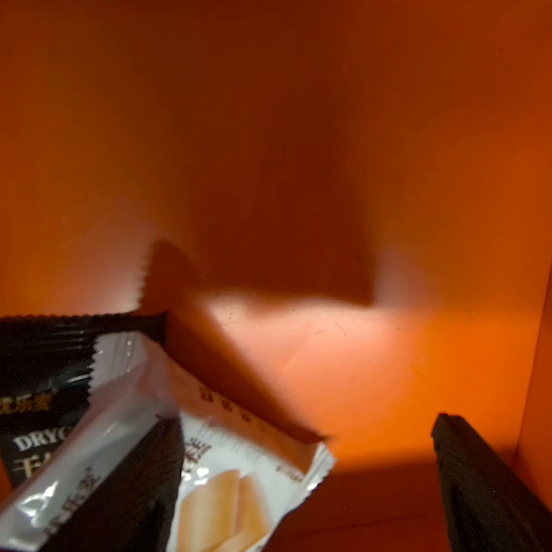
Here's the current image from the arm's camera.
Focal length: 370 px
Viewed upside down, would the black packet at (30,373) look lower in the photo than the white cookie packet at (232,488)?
yes
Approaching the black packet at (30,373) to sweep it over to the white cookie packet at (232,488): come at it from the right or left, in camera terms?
left
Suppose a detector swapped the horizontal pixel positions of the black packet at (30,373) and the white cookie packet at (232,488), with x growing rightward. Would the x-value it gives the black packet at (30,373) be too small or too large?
too large
